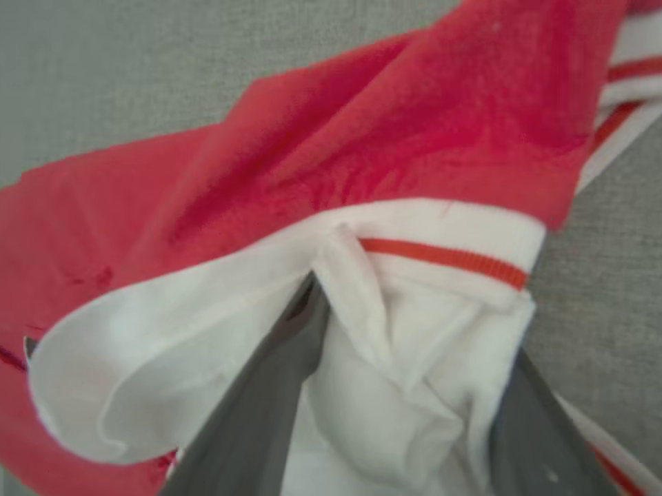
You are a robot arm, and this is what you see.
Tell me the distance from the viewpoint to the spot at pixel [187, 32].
About 15 centimeters

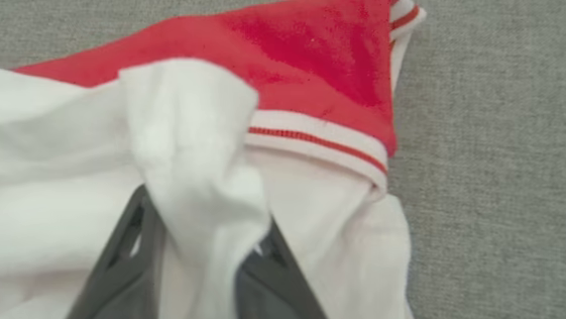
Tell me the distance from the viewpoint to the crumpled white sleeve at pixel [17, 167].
About 11 centimeters

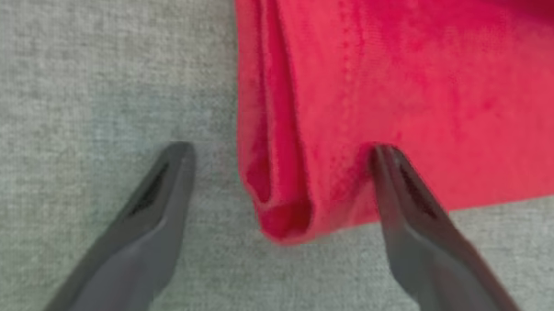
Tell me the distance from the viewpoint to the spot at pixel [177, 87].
About 9 centimeters

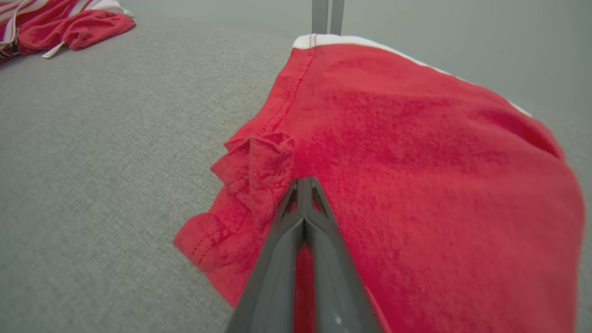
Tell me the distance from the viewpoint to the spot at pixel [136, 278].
About 12 centimeters

